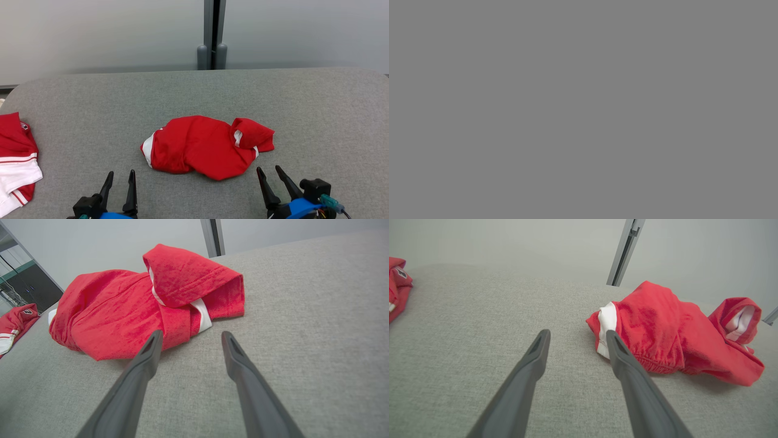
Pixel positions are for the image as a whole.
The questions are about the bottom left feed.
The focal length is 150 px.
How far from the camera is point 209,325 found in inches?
6.68

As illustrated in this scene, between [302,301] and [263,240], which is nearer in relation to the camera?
[302,301]

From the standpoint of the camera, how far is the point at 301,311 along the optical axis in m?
0.152

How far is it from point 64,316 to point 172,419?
18.5cm

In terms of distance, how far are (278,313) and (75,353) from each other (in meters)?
0.280

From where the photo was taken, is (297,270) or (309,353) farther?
(297,270)

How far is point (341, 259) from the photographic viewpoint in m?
0.200

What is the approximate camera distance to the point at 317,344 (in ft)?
0.408

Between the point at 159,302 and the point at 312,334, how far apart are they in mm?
151

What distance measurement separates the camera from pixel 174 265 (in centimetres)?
14.5

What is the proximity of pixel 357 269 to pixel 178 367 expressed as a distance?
0.249 m

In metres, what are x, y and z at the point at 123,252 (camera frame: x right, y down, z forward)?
(-0.334, -0.357, 0.703)

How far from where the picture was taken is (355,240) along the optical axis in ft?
0.765

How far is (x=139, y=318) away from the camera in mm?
161

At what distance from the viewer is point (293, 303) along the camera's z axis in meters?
0.163

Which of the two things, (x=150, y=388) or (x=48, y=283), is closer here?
(x=150, y=388)

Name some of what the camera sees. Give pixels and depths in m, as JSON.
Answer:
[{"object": "red cloth", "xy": [145, 307], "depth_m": 0.167}]

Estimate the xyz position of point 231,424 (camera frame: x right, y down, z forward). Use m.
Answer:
(0.028, 0.071, 0.107)
